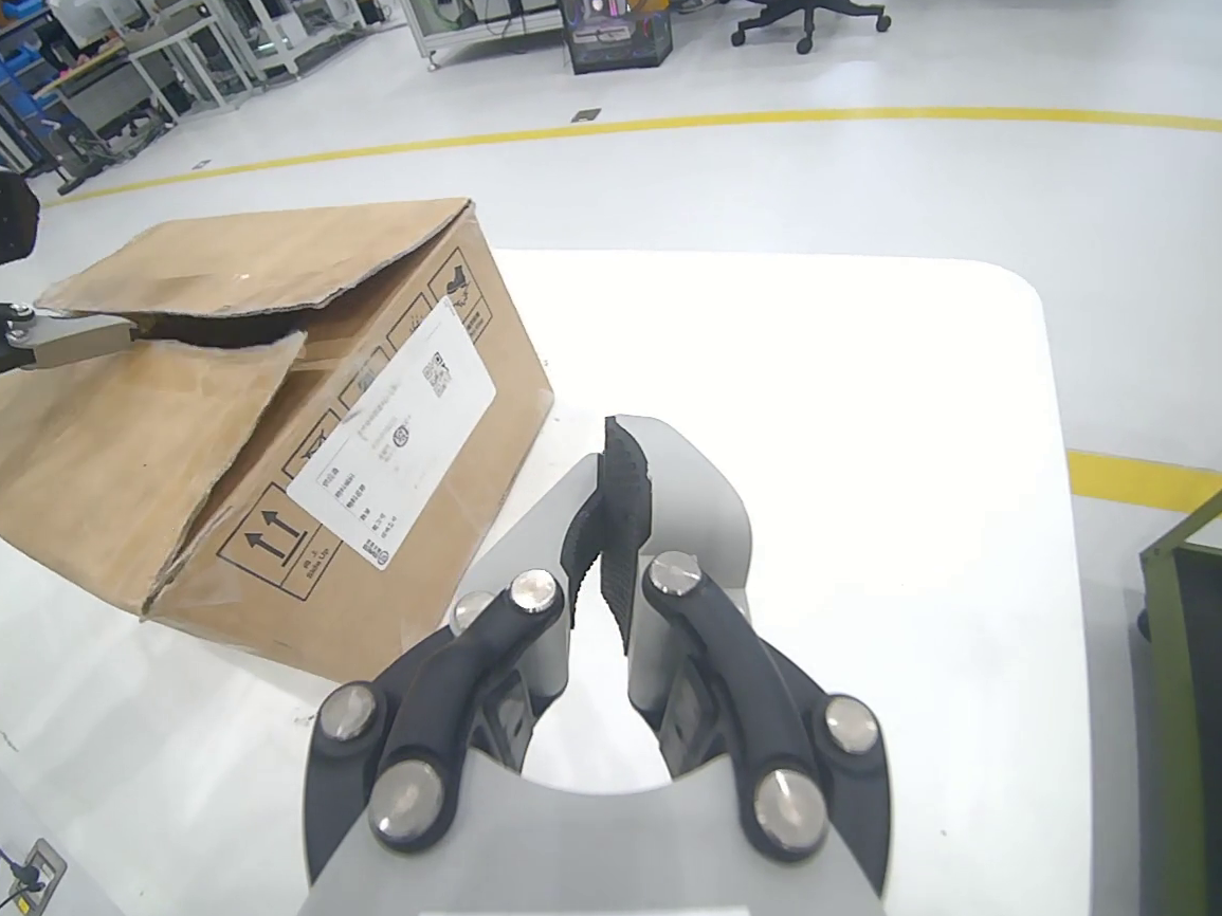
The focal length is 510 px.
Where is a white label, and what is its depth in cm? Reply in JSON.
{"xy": [382, 463], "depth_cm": 24.5}
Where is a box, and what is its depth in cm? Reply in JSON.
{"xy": [354, 350], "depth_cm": 21.9}
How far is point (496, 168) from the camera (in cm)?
206.5
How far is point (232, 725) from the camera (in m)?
0.31
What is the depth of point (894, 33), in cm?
204.7
